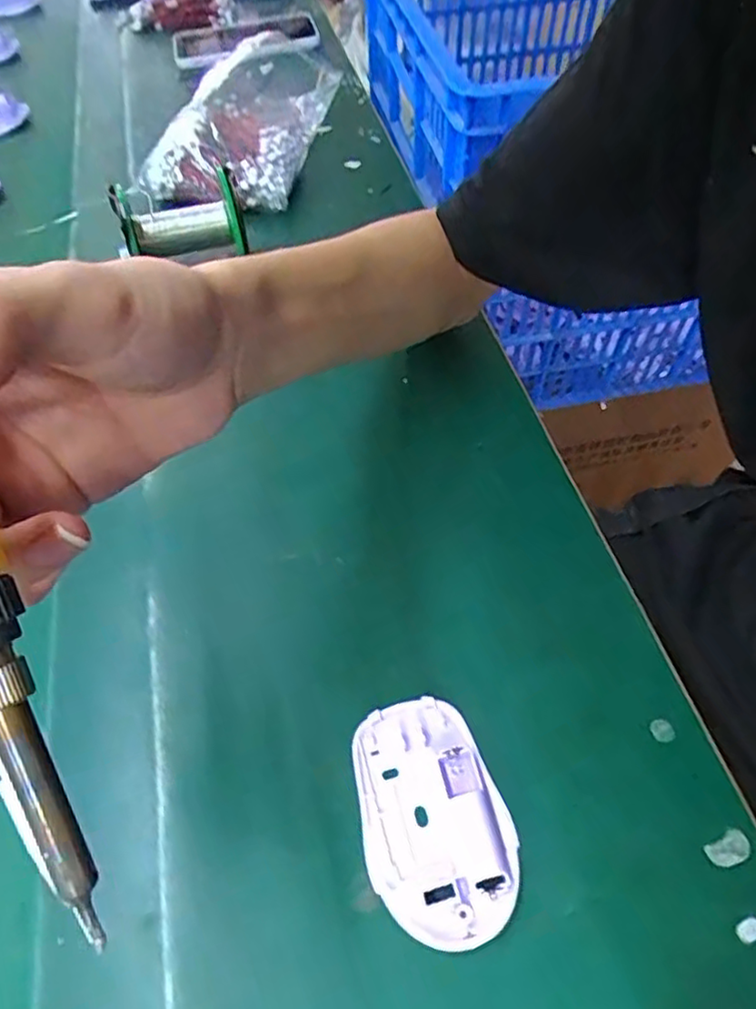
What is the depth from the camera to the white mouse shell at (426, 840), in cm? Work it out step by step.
Edges: (405, 701), (466, 952)
Actual span across the view ≈ 11.2 cm
Span in pixels = √((466 − 405)² + (952 − 701)²) = 258 px
Focal length ≈ 640 px
Distance from the camera = focal length × actual span ÷ span in pixels = 640 × 11.2 ÷ 258 = 27.8 cm
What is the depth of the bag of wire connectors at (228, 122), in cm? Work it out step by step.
Edges: (281, 33), (179, 204)
Actual span across the view ≈ 19.3 cm
Span in pixels = √((281 − 179)² + (204 − 33)²) = 199 px
Distance from the camera = focal length × actual span ÷ span in pixels = 640 × 19.3 ÷ 199 = 62.1 cm
